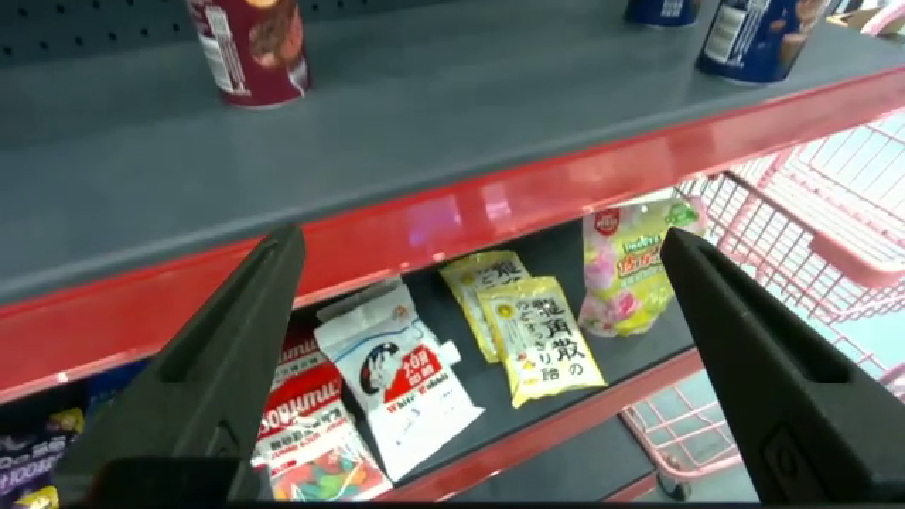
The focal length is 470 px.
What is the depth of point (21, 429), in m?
0.56
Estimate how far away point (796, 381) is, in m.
0.08
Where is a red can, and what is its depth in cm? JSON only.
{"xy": [249, 28], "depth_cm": 28.4}
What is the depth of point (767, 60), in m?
0.33
